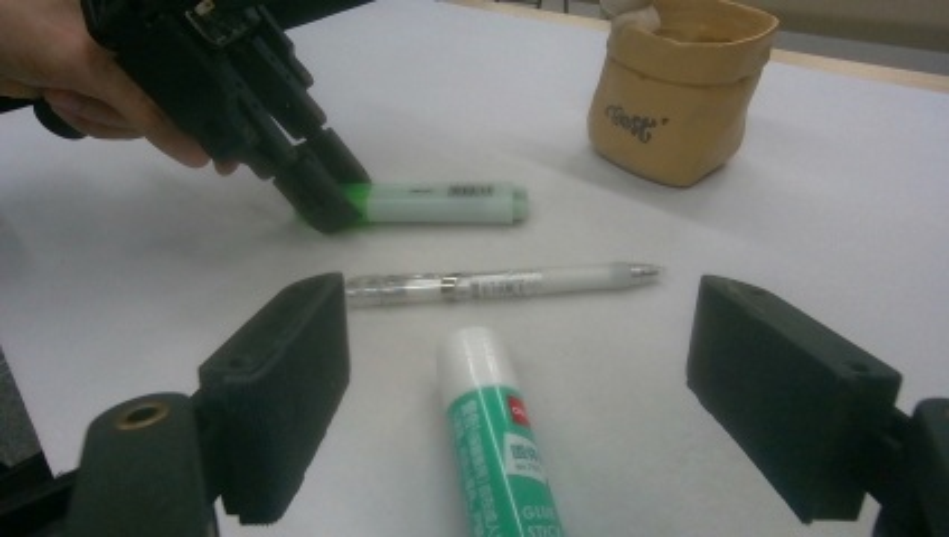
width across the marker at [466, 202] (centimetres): 1.9
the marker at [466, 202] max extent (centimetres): 9.1
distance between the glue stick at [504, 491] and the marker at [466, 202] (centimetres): 15.5
